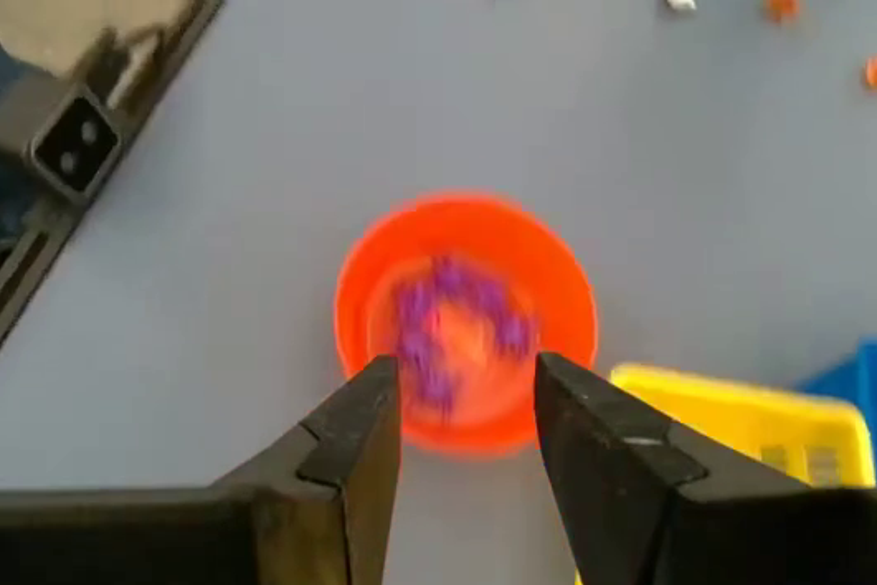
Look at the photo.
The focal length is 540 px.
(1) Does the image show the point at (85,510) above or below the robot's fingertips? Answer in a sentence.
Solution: The point at (85,510) appears below the robot's fingertips in the image.
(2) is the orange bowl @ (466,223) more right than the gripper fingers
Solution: yes
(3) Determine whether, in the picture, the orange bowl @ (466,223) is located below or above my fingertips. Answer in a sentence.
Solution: The orange bowl @ (466,223) appears above the fingertips in the picture.
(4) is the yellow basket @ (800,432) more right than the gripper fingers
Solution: yes
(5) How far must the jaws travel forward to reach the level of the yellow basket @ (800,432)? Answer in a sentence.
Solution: To be level with the yellow basket @ (800,432), the gripper must still advance 10.8 centimeters.
